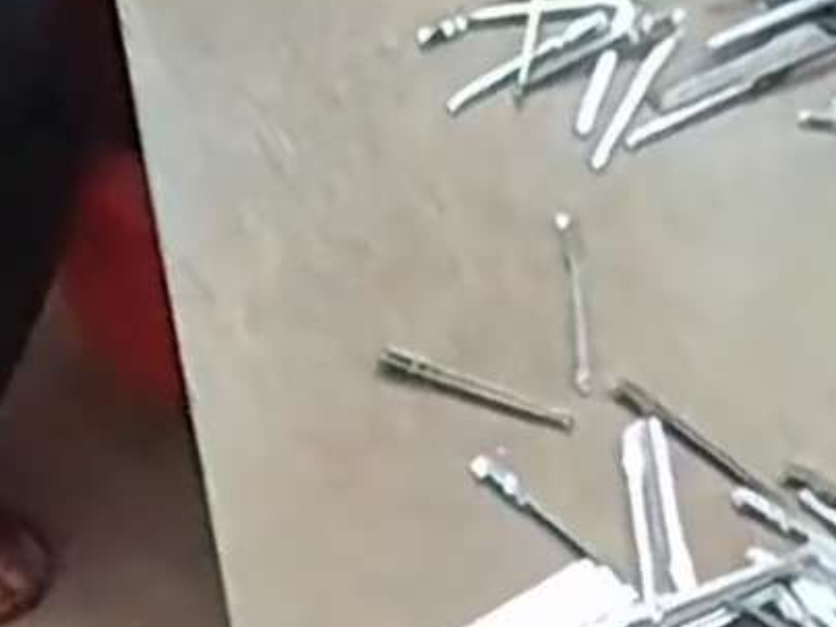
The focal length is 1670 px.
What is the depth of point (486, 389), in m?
0.548
